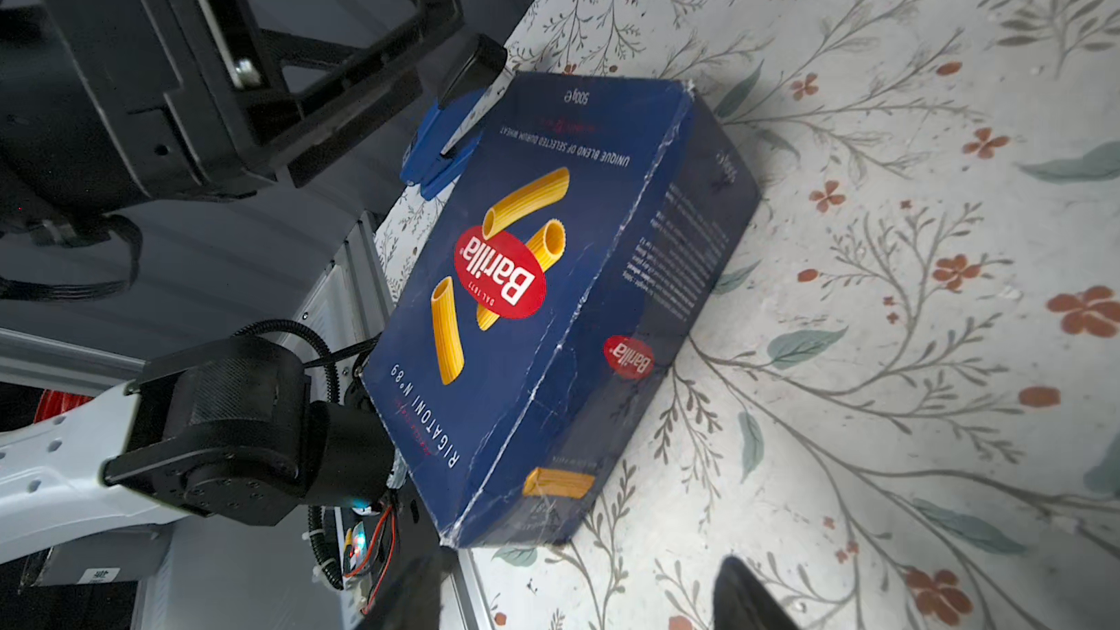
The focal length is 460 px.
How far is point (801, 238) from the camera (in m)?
0.209
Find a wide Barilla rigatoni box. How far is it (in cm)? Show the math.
Location: (607, 195)
Opposite edges: (430, 514), (665, 81)
Span in the image = sqrt((665 - 430)^2 + (514 - 81)^2) = 493 px
Actual span ≈ 19.5 cm
Distance from the camera = focal length * actual span / span in the image = 460 * 19.5 / 493 = 18.2 cm
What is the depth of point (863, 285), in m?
0.187
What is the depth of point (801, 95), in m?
0.232
